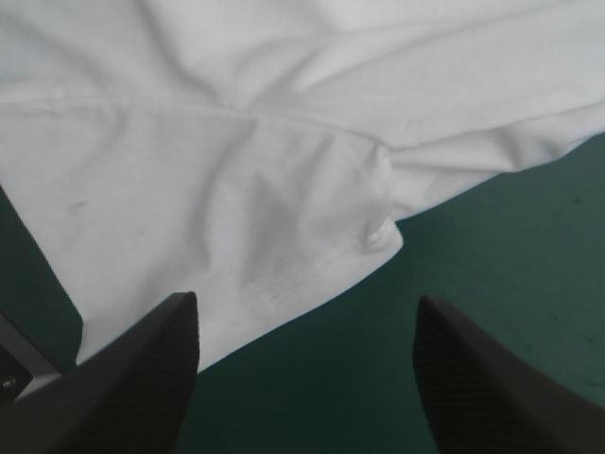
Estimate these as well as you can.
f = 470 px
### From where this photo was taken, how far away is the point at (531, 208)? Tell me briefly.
The point at (531, 208) sits 22.7 cm from the camera.

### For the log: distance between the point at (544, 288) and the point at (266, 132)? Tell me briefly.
Taking depth into account, the point at (544, 288) and the point at (266, 132) are 15.7 cm apart.

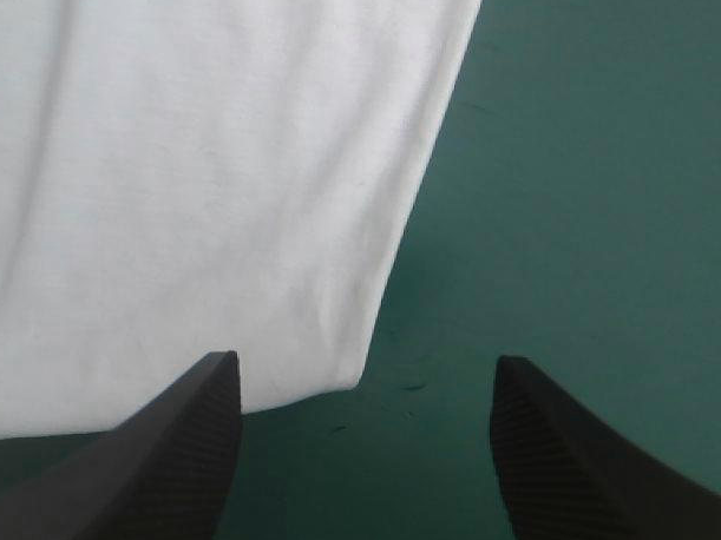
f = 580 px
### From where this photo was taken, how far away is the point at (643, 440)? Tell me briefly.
The point at (643, 440) sits 22.9 cm from the camera.

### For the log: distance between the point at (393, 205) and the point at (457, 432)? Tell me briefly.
Taking depth into account, the point at (393, 205) and the point at (457, 432) are 8.9 cm apart.

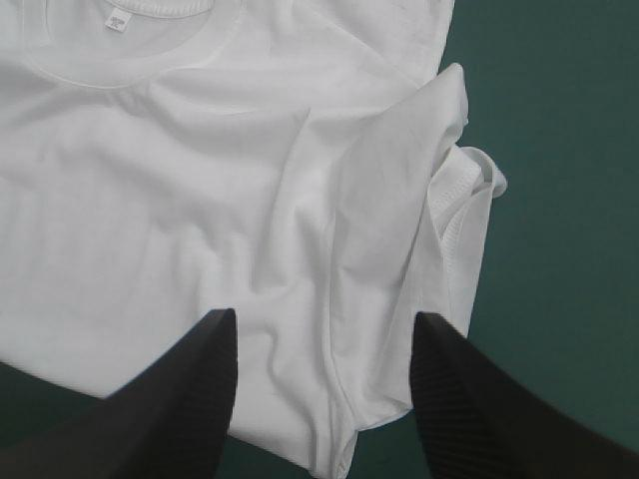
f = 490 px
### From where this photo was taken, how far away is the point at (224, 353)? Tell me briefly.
The point at (224, 353) sits 10.6 cm from the camera.

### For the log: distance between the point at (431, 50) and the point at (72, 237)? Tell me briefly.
Taking depth into account, the point at (431, 50) and the point at (72, 237) are 27.5 cm apart.

